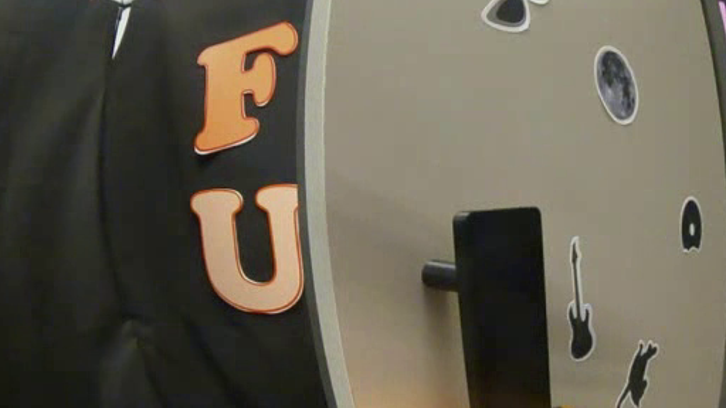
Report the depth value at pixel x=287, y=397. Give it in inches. 33.9 inches
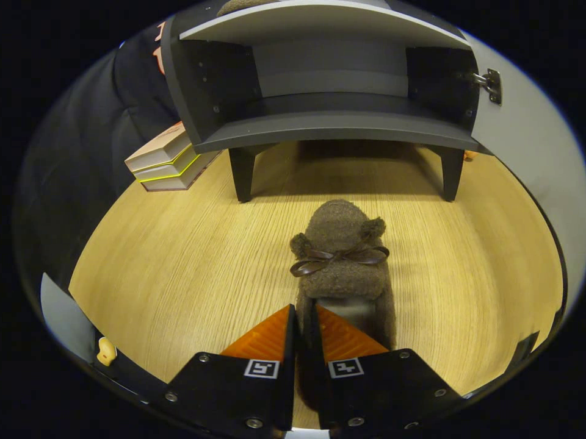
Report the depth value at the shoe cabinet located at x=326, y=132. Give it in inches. 7.0 inches
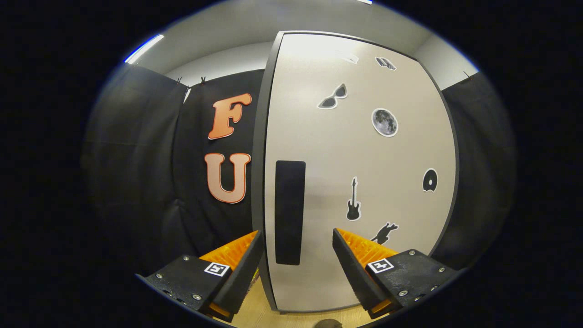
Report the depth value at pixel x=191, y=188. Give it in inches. 28.8 inches
